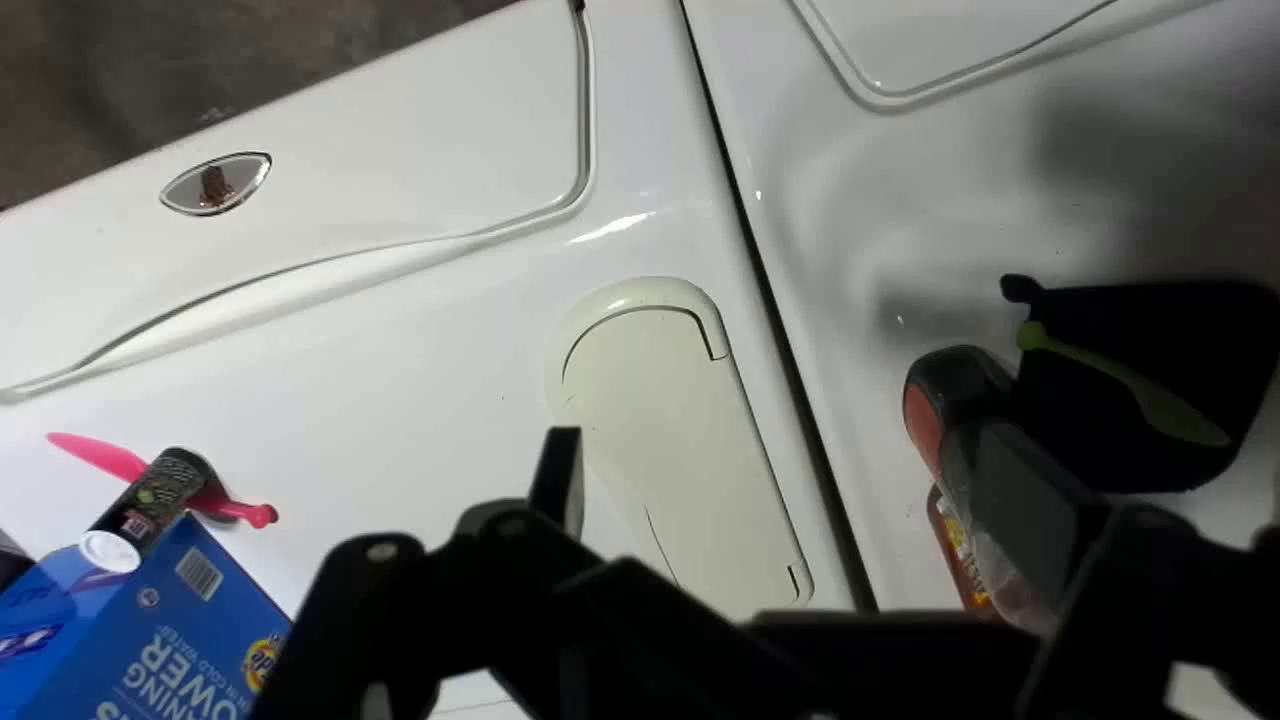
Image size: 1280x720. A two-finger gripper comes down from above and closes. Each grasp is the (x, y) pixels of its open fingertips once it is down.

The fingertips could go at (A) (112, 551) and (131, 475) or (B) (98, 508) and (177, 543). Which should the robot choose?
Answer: B

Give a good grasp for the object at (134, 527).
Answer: [[103, 496], [175, 548]]

